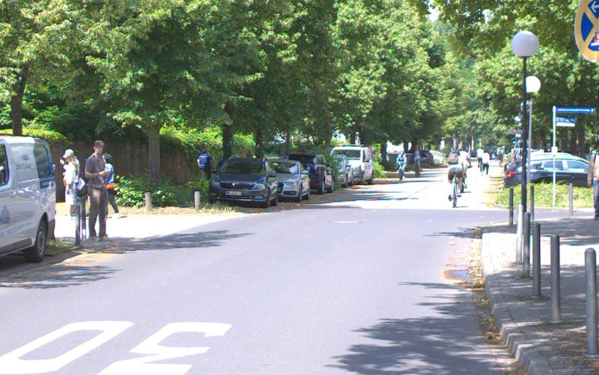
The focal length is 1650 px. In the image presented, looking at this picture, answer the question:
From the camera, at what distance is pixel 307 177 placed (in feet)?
183

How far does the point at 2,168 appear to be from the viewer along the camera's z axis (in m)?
22.2

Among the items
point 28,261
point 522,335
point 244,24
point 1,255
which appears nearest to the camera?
point 522,335

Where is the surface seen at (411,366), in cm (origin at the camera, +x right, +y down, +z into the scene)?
(85, 134, 1249)

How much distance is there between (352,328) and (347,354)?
75.5 inches

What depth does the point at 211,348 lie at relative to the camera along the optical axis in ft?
43.0

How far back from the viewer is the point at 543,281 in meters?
19.3

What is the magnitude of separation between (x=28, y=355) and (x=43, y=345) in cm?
70

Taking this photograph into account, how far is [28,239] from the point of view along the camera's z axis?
23.3 m

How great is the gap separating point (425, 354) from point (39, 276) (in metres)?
9.48

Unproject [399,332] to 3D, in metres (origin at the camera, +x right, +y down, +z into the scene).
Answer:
(0.89, 1.29, 14.74)

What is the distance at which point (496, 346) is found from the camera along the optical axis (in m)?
13.8

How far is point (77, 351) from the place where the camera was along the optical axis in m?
12.8

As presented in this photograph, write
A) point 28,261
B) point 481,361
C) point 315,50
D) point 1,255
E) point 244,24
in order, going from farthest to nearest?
point 315,50 → point 244,24 → point 28,261 → point 1,255 → point 481,361

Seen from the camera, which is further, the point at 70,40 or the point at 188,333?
the point at 70,40

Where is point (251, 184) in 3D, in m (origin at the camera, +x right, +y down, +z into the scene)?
(-1.41, -0.10, 48.39)

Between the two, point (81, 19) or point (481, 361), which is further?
point (81, 19)

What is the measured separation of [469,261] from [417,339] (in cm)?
1061

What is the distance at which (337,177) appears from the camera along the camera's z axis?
6516 cm

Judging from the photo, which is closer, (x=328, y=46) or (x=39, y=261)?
(x=39, y=261)

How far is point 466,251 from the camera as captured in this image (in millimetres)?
26933

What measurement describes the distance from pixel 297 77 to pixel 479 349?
42143 millimetres

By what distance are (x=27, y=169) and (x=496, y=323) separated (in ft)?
31.8
